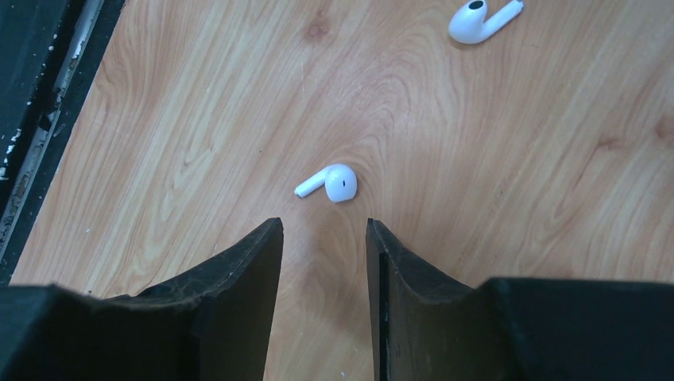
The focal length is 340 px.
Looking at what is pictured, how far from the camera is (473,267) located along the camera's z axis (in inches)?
6.14

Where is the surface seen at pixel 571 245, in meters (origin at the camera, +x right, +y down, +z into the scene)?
(0.103, 0.025, 0.147)

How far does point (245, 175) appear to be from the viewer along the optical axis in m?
0.181

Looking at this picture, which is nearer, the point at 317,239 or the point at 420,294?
the point at 420,294

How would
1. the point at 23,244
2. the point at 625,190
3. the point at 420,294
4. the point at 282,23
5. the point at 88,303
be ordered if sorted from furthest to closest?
the point at 23,244 → the point at 282,23 → the point at 625,190 → the point at 420,294 → the point at 88,303

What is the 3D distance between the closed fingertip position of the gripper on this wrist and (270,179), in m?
0.045

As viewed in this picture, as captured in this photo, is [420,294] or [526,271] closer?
[420,294]

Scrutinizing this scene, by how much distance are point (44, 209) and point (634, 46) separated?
1.060 feet

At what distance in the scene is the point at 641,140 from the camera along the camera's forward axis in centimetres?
14.0

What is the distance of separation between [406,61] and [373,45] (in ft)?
0.060

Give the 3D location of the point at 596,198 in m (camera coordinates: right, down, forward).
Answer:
(0.112, 0.004, 0.144)

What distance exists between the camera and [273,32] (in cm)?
17.6

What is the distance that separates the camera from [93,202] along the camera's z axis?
20.3 centimetres

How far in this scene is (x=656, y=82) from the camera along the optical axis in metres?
0.139

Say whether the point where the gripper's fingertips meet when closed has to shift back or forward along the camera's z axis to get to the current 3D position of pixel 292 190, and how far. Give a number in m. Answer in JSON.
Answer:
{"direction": "forward", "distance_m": 0.026}

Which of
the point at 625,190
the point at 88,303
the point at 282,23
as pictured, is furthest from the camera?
the point at 282,23

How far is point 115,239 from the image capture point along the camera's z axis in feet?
0.657

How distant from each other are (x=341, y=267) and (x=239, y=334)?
0.292ft

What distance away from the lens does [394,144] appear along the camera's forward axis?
16.3 centimetres

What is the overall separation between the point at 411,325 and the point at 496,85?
0.137m

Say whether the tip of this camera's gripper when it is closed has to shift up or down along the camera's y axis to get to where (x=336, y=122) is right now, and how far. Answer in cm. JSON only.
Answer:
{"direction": "up", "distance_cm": 5.1}

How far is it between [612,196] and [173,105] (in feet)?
0.718

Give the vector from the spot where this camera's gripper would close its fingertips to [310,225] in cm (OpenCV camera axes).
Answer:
(-0.6, 0.1, 2.4)

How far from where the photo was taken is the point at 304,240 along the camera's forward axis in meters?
0.174

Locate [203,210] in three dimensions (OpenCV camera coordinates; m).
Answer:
(-0.072, 0.012, 0.187)

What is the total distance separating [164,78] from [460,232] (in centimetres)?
17.8
